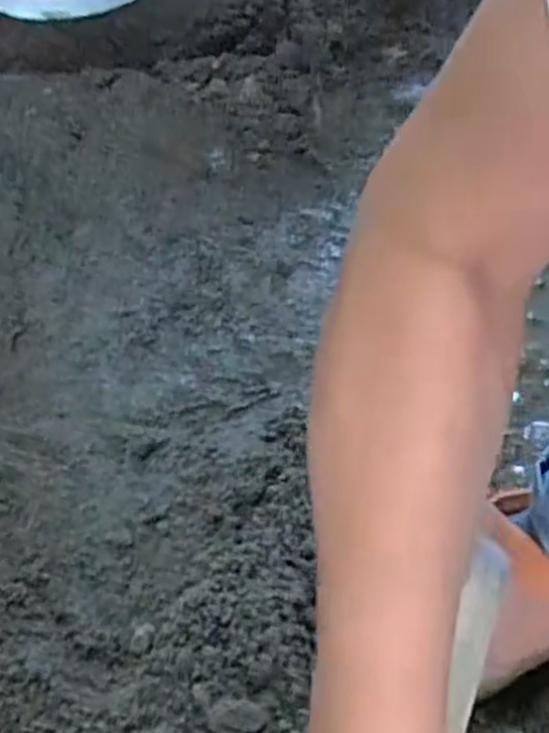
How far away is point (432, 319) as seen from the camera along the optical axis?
29.3 centimetres

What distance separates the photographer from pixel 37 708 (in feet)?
1.478

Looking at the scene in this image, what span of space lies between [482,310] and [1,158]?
64.2cm

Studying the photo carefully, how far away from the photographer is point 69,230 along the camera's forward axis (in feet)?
2.431

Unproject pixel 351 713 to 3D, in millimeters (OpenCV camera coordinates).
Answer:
(27, 121, 287)

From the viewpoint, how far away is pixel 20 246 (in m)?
0.730

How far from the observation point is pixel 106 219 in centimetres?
75.1

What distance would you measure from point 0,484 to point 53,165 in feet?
1.166

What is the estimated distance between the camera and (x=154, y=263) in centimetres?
71.7

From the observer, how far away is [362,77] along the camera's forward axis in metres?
0.838

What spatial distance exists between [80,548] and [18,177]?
408 millimetres

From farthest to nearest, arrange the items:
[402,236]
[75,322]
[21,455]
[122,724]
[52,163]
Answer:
[52,163]
[75,322]
[21,455]
[122,724]
[402,236]

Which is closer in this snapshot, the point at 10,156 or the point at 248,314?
the point at 248,314

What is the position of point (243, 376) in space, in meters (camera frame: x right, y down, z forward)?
(-0.027, 0.008, 0.659)

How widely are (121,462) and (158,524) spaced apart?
0.207 ft

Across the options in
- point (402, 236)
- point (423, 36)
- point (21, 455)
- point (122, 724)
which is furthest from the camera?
point (423, 36)

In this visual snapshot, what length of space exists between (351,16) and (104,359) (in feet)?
1.547

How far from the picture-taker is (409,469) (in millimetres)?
298

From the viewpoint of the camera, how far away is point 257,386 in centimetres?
65.3

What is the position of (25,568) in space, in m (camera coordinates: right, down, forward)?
(-0.173, 0.139, 0.542)

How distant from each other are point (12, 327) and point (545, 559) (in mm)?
460

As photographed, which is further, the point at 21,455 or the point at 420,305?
the point at 21,455

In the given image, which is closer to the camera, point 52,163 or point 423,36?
point 52,163
